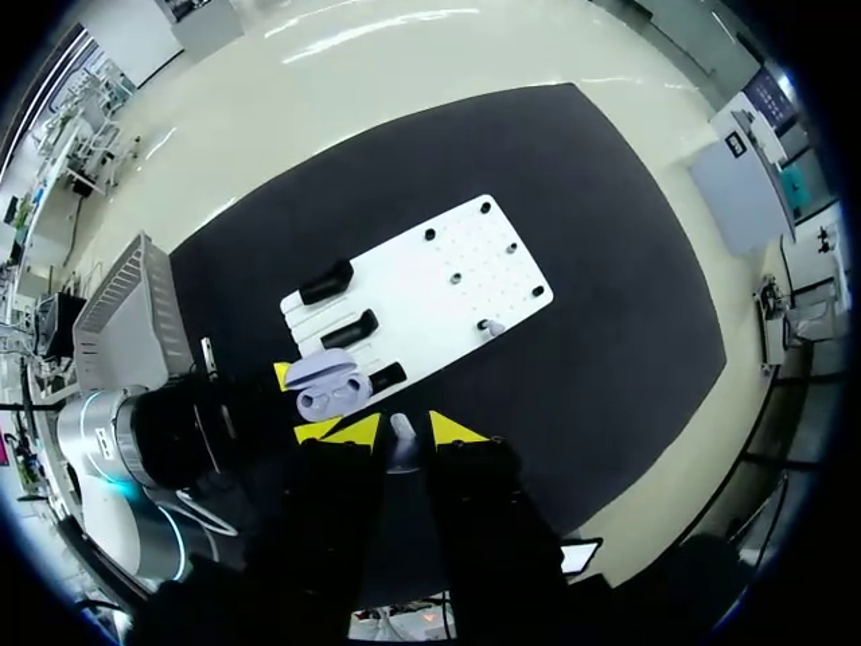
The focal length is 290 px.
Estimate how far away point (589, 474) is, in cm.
28.4
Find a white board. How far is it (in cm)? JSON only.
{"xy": [428, 315], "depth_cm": 31.6}
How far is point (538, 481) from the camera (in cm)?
28.5
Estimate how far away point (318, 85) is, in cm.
38.4
